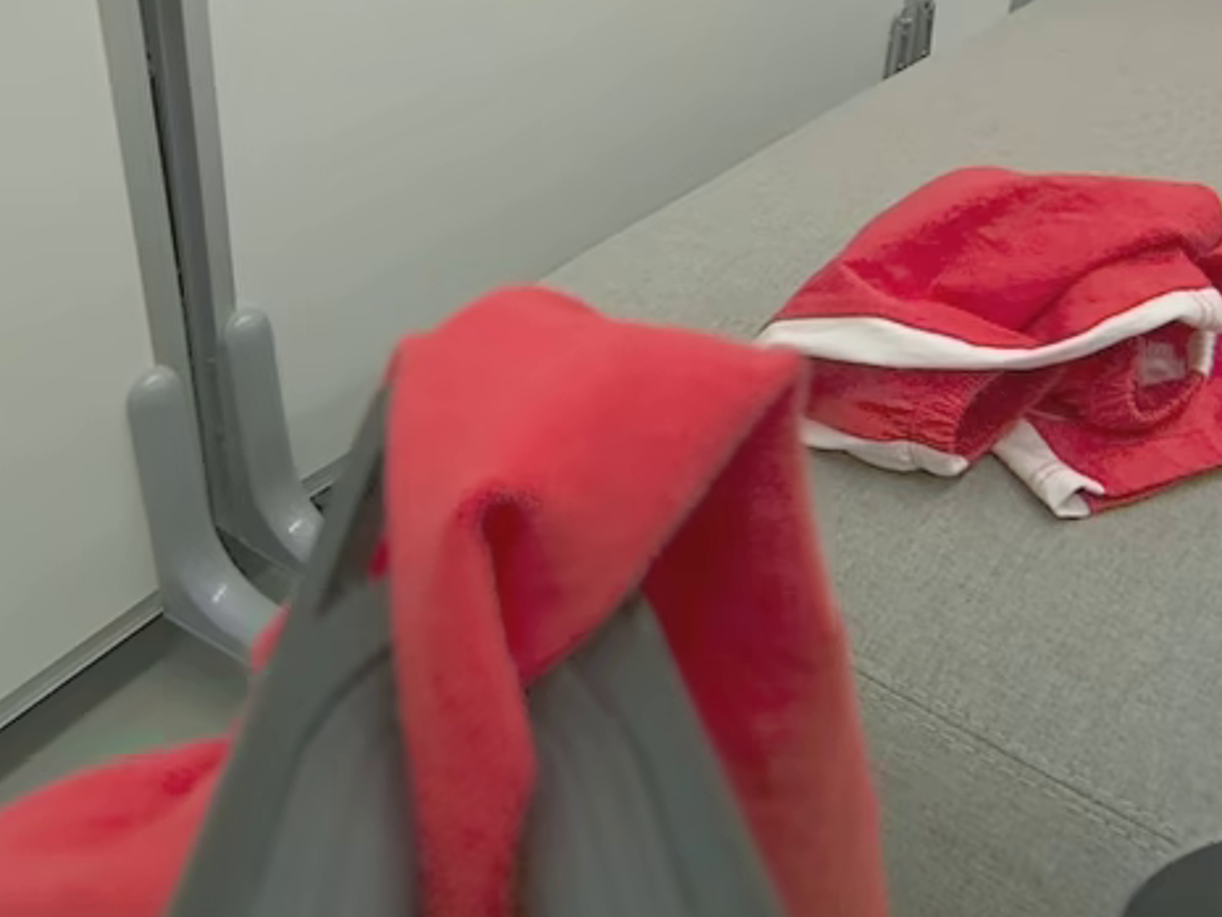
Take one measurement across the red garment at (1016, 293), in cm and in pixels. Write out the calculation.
Real size ~ 14.0 cm
Opposite edges: (972, 168), (1093, 507)
Size in pixels = sqrt((1093 - 972)**2 + (507 - 168)**2) = 360 px
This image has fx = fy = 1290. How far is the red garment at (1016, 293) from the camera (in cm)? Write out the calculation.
Depth = focal length * real size / size in pixels = 1290 * 14.0 / 360 = 50.2 cm
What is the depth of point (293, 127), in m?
0.81
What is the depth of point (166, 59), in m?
0.72
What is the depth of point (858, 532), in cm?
46.7
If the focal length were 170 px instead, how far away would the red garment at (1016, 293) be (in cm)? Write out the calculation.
Depth = focal length * real size / size in pixels = 170 * 14.0 / 360 = 6.6 cm
